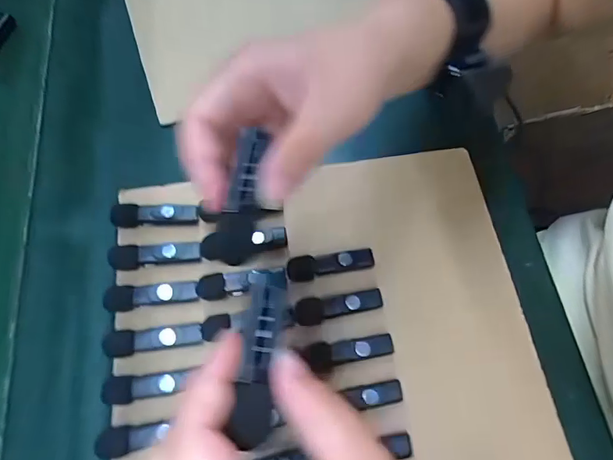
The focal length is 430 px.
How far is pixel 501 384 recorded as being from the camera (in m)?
0.34

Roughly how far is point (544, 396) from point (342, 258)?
0.20m

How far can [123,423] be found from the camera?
0.29 meters

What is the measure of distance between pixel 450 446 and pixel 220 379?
259 mm

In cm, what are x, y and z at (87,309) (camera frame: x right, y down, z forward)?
(-17.0, 6.2, 35.3)

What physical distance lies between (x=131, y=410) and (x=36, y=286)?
0.436 ft

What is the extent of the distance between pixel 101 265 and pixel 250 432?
0.832 ft

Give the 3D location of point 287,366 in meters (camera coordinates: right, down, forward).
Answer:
(-0.007, 0.051, 0.165)

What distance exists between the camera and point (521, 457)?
0.32m

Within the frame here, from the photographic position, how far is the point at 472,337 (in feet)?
1.19

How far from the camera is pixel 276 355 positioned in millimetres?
168

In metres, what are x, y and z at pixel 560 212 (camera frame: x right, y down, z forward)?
(0.398, -0.028, 0.653)

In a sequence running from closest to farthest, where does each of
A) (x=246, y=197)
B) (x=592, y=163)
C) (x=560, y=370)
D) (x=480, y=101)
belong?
(x=246, y=197) < (x=480, y=101) < (x=560, y=370) < (x=592, y=163)

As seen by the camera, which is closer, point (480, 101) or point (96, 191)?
point (480, 101)

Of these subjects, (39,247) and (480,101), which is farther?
(39,247)

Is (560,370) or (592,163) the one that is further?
(592,163)

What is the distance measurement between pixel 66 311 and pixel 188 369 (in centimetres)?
11.8

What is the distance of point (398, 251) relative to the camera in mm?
373

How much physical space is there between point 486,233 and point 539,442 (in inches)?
6.53

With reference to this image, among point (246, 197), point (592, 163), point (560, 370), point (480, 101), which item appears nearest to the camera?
point (246, 197)

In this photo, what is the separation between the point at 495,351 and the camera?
0.35 metres

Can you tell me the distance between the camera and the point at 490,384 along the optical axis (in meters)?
0.35

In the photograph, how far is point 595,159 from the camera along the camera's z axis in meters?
0.61
